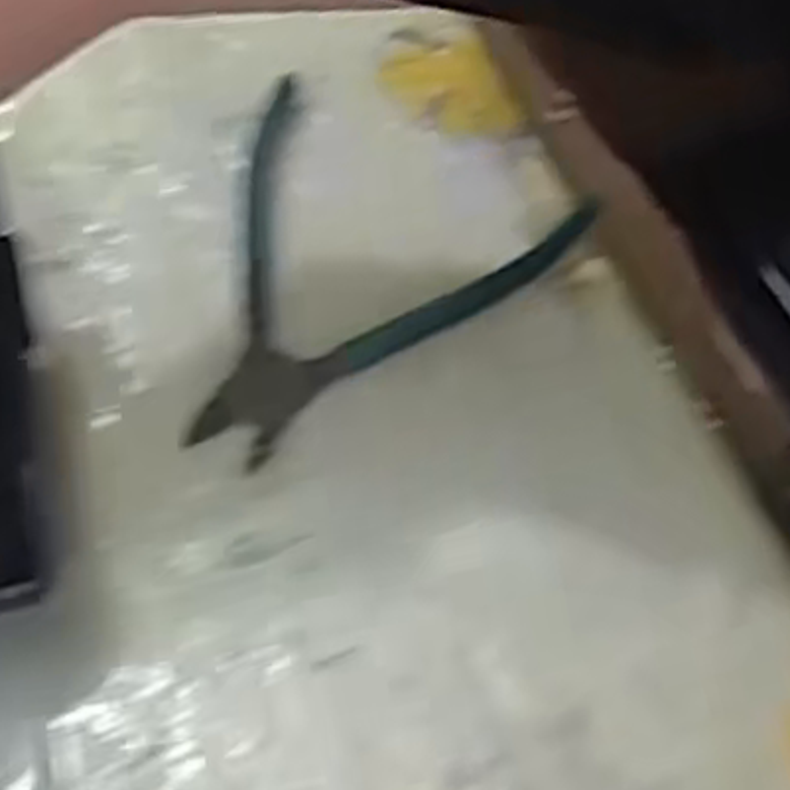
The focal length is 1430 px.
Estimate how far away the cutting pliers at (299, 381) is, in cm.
45.0
